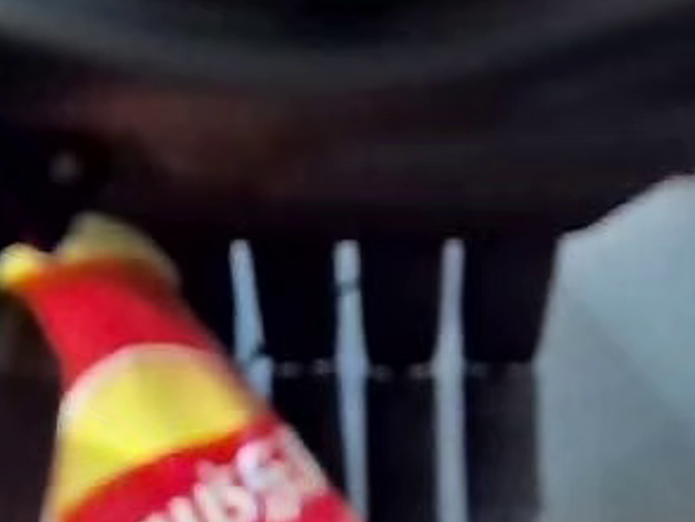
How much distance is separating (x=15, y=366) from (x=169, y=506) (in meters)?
0.034

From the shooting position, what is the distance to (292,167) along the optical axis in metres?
0.065

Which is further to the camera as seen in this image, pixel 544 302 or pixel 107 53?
pixel 544 302

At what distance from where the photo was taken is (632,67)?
2.15 inches

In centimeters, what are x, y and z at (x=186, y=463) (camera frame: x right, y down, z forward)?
(-2.2, 2.7, 9.3)

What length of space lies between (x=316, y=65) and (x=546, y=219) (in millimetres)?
31

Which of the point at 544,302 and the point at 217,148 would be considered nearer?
the point at 217,148

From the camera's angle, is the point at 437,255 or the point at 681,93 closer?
the point at 681,93

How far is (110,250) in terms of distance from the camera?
10.1 centimetres

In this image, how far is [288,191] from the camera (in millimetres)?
69

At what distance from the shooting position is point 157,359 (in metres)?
0.097

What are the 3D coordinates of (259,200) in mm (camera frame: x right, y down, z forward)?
(-9, -6, 73)

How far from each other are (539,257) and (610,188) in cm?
4.3

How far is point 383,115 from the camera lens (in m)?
0.058

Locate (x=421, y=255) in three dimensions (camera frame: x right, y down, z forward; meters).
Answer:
(0.011, -0.001, 0.110)

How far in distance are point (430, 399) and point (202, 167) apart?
0.233 ft

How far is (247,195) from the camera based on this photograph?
0.072 metres

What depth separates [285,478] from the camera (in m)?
0.098

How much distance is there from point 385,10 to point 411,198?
0.064 ft

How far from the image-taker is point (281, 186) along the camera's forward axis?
0.225 ft

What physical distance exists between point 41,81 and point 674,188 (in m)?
0.271
